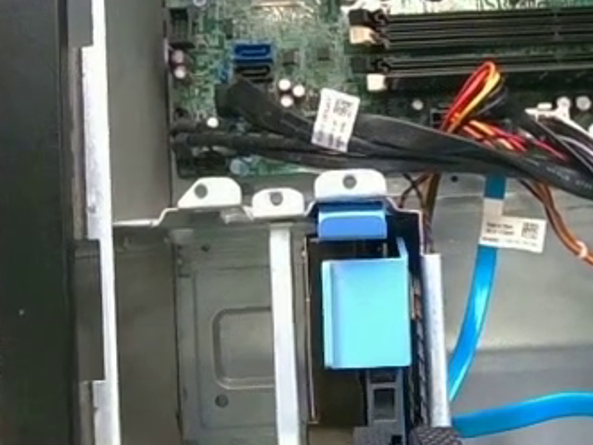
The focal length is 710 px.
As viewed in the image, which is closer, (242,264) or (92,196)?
(92,196)

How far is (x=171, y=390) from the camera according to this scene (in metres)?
0.313

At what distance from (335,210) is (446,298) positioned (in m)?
0.168

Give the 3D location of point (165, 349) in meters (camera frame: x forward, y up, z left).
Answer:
(0.306, -0.053, 0.054)

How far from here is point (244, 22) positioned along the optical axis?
12.43 inches

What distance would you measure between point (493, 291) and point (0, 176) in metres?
0.230

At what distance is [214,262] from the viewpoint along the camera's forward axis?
0.331m

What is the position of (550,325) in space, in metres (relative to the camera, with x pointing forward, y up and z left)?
(0.323, -0.048, -0.118)

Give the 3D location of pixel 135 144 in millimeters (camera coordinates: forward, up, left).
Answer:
(266, 29, 59)

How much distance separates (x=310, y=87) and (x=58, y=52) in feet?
0.542

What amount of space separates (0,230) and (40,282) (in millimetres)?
14

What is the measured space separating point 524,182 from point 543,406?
3.60 inches

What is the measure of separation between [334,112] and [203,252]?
120mm

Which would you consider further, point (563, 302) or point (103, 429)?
point (563, 302)

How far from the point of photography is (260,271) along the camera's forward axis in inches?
12.98

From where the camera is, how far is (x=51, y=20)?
0.162m

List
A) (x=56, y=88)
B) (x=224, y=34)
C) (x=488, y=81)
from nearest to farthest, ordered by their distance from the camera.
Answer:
(x=56, y=88) < (x=488, y=81) < (x=224, y=34)

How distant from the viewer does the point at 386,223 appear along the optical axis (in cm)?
17.3

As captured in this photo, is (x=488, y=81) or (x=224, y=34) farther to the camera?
(x=224, y=34)

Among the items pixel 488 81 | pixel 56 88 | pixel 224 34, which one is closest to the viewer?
pixel 56 88

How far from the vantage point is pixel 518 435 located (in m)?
0.323

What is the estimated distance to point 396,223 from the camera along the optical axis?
17.9 cm

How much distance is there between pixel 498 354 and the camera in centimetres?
32.5
